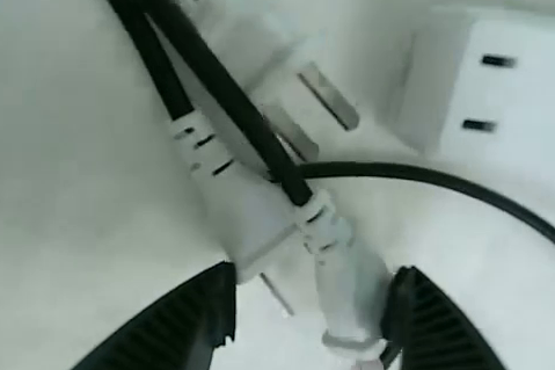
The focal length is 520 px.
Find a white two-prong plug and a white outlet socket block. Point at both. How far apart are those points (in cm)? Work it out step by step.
White two-prong plug: at (258, 48), depth ≈ 11.4 cm
White outlet socket block: at (526, 94), depth ≈ 11.0 cm
Gap across the image ≈ 5.7 cm
Depth gap = 11.4 - 11.0 = 0.4 cm
Straight-line distance = sqrt(gap across the image^2 + depth gap^2) = sqrt(5.7^2 + 0.4^2) = 5.7 cm
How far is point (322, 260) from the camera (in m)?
0.121
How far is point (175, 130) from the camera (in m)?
0.119
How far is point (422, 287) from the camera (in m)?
0.119
